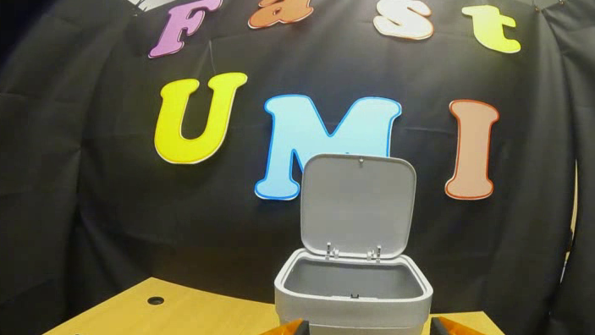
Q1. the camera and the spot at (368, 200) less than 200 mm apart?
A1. no

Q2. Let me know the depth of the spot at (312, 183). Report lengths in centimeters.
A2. It's 44.2 cm away.

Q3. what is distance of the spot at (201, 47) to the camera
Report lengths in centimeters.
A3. Maybe 80.5 cm.

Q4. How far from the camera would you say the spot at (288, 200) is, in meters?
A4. Maybe 0.665 m.

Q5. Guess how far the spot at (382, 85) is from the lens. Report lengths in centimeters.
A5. 64.9 cm.

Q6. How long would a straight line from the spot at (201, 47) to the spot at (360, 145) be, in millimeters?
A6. Roughly 676 mm in a straight line.

